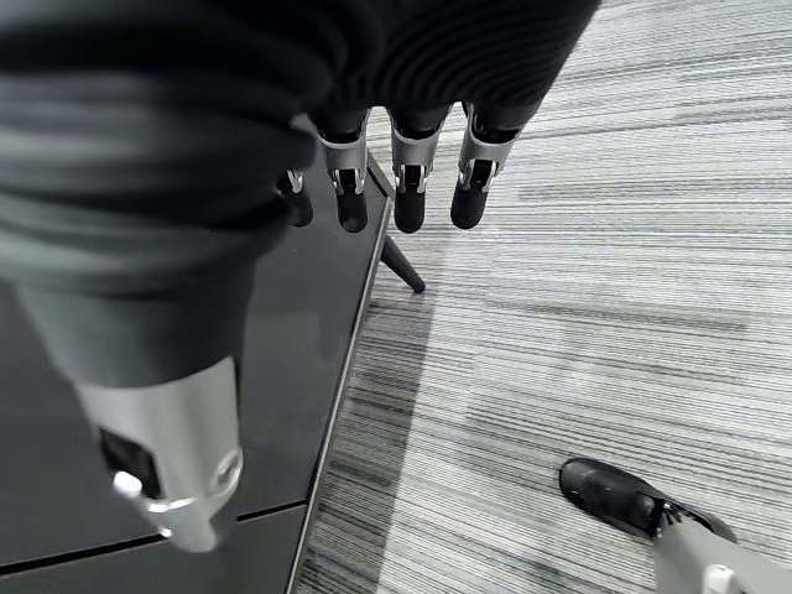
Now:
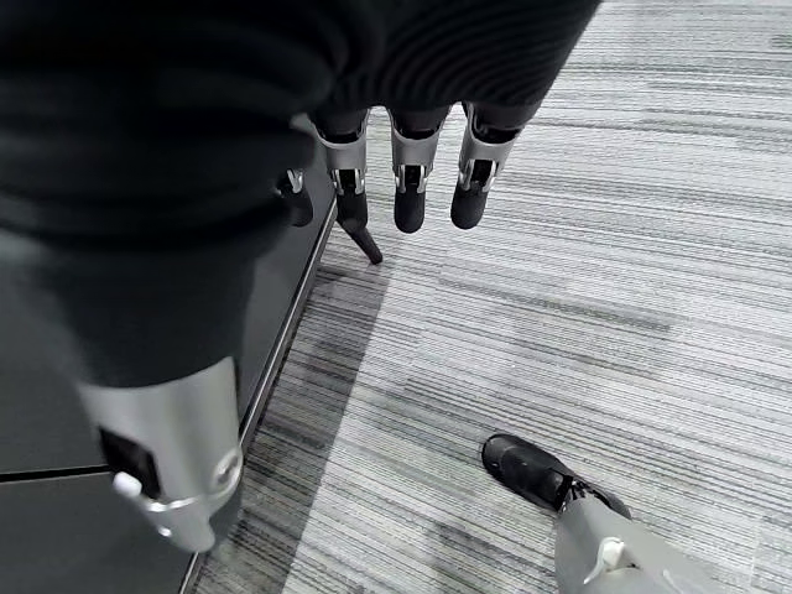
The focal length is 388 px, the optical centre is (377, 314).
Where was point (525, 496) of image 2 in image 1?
[613, 524]
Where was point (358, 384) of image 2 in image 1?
[416, 416]
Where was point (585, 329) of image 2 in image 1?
[653, 338]
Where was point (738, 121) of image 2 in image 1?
[781, 103]
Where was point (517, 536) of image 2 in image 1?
[610, 568]
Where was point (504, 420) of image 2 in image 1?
[577, 442]
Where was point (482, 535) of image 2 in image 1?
[570, 569]
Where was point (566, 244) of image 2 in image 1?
[616, 251]
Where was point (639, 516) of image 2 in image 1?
[744, 536]
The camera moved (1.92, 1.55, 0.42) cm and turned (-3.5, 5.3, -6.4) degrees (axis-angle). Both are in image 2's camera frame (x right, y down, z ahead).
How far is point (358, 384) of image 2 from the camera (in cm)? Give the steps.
Match in image 1: (416, 416)
Lens distortion: small
Corrected for the turn = (416, 416) rotated by (3.5, -5.3, 6.4) degrees = (370, 392)
Parallax in x = 370 - 358 = 12 px
Pixels from centre = 370 - 377 = -7 px
Depth = (focal length × move right - pixels from centre × move ahead) / parallax = (388 × 1.92 - (-7) × 0.42) / 12 = (744.96 - (-2.94)) / 12 = 747.9 / 12 = 62.3 cm
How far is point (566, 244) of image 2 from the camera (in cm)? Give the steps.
Match in image 1: (616, 251)
Lens distortion: small
Corrected for the turn = (616, 251) rotated by (3.5, -5.3, 6.4) degrees = (577, 254)
Parallax in x = 577 - 566 = 11 px
Pixels from centre = 577 - 377 = 200 px
Depth = (focal length × move right - pixels from centre × move ahead) / parallax = (388 × 1.92 - 200 × 0.42) / 11 = (744.96 - 84) / 11 = 660.96 / 11 = 60.1 cm
